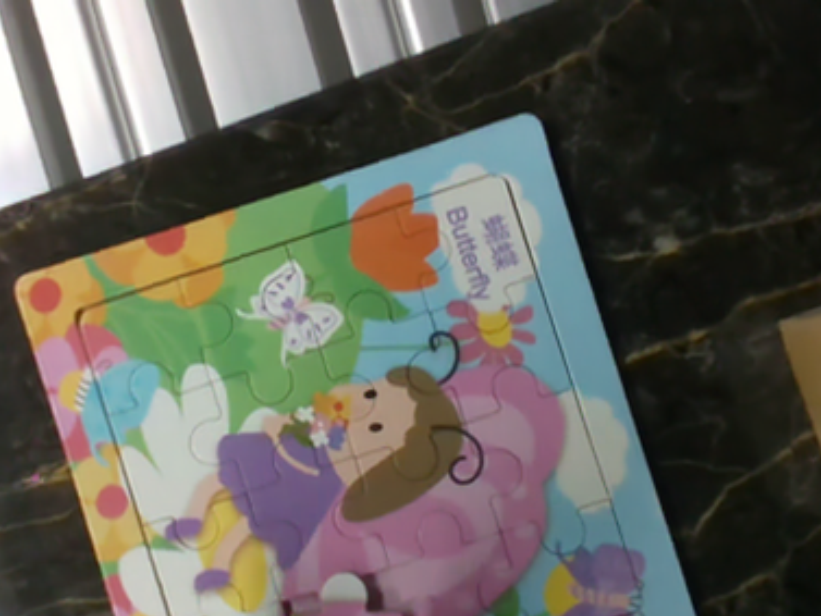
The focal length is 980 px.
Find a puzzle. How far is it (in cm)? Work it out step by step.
Pixel: (327, 366)
Edge pixels: (94, 544), (617, 379)
Size in the image = sqrt((617 - 94)^2 + (544 - 379)^2) = 548 px
True size ≈ 14.8 cm
Distance from the camera = focal length * true size / size in the image = 980 * 14.8 / 548 = 26.5 cm
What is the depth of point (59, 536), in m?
0.271
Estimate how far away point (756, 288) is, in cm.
26.3
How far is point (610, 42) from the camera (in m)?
0.265
